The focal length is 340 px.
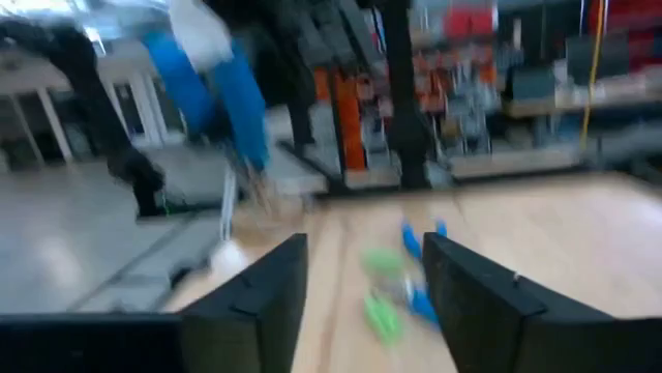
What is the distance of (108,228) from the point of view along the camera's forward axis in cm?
331.9

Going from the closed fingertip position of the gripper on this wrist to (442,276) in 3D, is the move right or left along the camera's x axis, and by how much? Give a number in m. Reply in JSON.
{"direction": "right", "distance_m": 0.019}

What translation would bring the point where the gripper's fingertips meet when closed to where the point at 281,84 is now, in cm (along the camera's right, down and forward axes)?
(-4.5, -9.0, 11.9)

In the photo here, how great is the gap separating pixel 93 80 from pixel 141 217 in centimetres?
30.2

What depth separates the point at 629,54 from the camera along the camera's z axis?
2.528 meters

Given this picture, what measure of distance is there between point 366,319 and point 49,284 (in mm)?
2939

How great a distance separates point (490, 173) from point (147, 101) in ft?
17.500

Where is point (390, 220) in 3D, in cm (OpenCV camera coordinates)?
(10.0, 5.4, 57.6)

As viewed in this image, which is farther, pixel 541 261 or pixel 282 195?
pixel 282 195

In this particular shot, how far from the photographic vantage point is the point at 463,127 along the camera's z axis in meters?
2.131

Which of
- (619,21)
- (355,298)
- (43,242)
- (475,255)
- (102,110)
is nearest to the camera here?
(475,255)

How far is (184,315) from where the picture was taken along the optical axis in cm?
3.6

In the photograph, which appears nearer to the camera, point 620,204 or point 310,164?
point 620,204

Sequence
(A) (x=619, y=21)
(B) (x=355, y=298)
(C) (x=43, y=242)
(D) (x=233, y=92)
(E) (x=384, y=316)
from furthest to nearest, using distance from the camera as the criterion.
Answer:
1. (A) (x=619, y=21)
2. (C) (x=43, y=242)
3. (B) (x=355, y=298)
4. (E) (x=384, y=316)
5. (D) (x=233, y=92)

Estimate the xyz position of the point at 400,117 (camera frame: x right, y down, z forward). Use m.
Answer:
(0.127, -0.131, 0.618)

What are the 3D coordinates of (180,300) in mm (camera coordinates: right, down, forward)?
(-200, 148, 439)

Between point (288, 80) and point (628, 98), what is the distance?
7.977 ft

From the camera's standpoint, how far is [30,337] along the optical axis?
3.5 centimetres

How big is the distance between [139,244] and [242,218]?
106.59 inches

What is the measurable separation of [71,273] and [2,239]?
1.693 metres

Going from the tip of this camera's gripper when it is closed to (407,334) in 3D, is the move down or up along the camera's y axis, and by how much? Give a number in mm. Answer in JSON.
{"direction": "down", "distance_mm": 123}

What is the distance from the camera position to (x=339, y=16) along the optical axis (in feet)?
0.658

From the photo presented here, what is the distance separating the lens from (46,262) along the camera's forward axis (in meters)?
2.739

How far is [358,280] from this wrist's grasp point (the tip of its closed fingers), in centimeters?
33.1

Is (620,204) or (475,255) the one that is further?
(620,204)

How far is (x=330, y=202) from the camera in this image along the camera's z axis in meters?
0.699

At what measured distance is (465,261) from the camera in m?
0.082
